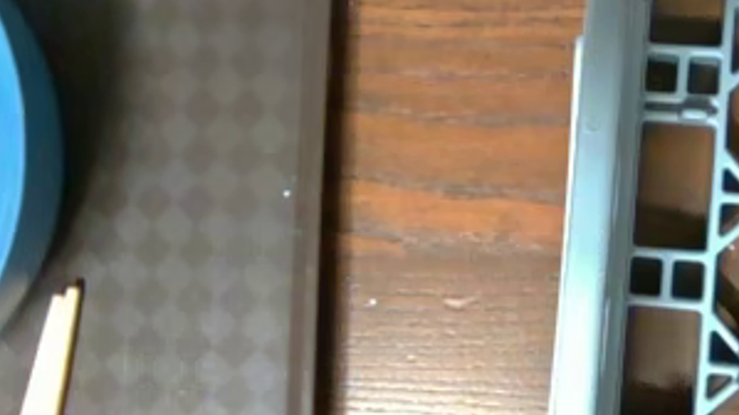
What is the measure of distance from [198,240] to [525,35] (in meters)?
0.141

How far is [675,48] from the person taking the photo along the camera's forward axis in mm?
247

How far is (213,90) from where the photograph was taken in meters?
0.310

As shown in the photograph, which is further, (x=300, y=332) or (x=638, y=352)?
(x=300, y=332)

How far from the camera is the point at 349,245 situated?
296 millimetres

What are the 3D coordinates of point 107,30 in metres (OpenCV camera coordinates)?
(-0.096, -0.067, 0.323)

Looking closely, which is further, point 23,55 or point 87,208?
point 87,208

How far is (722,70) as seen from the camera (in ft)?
0.796

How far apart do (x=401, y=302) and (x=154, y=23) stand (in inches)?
5.52

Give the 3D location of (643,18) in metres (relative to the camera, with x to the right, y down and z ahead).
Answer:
(0.081, -0.056, 0.226)

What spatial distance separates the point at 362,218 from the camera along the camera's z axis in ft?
0.967

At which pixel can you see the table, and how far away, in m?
(458, 129), 0.284 m

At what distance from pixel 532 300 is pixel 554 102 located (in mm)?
69

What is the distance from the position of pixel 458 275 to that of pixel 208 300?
0.307 feet

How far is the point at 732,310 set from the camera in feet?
0.811

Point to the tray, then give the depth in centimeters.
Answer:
(201, 129), 31.1 centimeters

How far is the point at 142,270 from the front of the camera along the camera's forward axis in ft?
1.043

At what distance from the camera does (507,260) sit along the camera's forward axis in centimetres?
27.8

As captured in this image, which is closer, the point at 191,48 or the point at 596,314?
the point at 596,314
